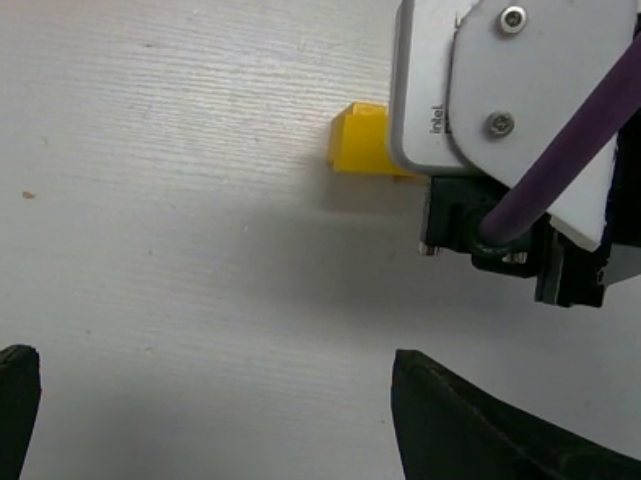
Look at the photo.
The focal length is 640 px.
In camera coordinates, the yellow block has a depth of 0.284 m.
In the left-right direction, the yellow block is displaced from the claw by 0.059 m right.
